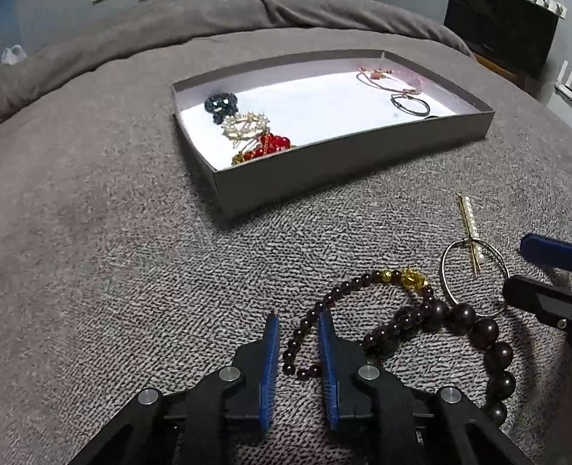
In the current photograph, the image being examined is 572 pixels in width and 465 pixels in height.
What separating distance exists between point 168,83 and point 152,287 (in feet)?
1.06

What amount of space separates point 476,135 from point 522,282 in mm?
196

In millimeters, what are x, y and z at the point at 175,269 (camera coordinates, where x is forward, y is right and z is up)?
(133, -58, -19)

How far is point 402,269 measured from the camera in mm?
129

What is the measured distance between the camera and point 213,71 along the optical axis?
0.812ft

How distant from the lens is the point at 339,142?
14.8 centimetres

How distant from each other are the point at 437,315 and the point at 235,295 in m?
0.10

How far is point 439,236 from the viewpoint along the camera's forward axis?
14.2cm

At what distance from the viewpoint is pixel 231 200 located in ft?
0.47

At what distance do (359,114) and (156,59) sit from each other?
0.46 m

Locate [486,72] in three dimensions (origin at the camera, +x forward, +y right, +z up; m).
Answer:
(0.497, 0.541, 0.465)

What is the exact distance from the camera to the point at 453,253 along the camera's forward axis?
5.27 inches

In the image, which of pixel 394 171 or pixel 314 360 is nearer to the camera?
pixel 314 360

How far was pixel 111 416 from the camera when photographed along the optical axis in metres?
0.08

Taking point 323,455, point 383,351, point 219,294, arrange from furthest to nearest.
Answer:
point 219,294 → point 383,351 → point 323,455

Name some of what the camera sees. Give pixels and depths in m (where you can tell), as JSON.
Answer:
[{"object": "small-bead dark red bracelet", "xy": [347, 286]}, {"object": "large dark-bead bracelet", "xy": [474, 324]}, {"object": "silver ring", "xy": [472, 273]}, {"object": "pearl hairpin", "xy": [469, 225], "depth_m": 0.144}, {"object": "dark monitor", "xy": [502, 23]}, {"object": "grey tray", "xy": [344, 166], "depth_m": 0.165}]

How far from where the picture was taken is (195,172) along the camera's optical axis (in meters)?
0.19

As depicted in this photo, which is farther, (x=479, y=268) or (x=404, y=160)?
(x=404, y=160)
